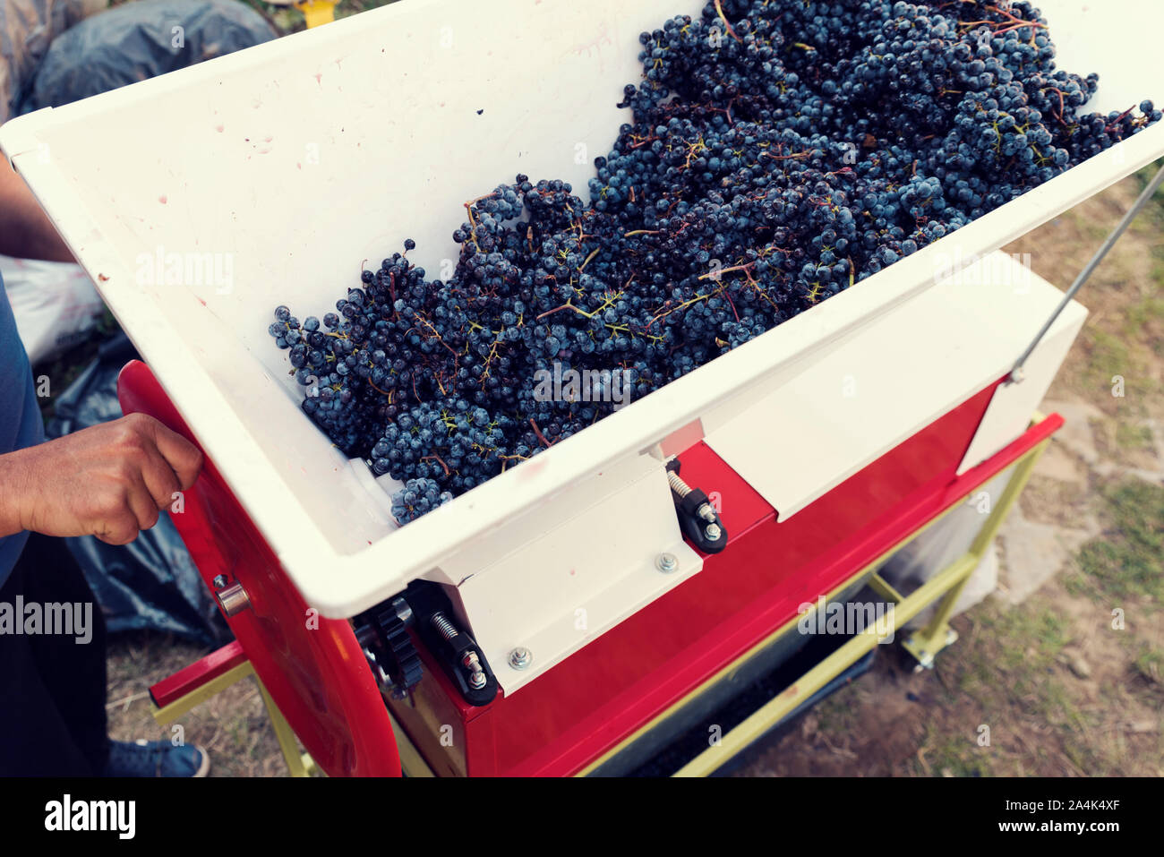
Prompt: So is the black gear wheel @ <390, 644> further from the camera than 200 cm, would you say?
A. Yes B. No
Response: B. No

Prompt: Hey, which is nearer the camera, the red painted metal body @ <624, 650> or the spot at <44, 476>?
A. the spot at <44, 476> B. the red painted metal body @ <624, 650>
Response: A. the spot at <44, 476>

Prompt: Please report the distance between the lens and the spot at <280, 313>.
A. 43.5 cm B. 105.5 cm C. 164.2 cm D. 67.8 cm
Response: B. 105.5 cm

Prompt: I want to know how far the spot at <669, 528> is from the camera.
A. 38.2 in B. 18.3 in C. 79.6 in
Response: A. 38.2 in

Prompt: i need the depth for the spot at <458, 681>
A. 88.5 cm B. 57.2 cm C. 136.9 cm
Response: A. 88.5 cm

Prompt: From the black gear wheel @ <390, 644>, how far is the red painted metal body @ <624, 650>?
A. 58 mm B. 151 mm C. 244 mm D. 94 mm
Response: C. 244 mm

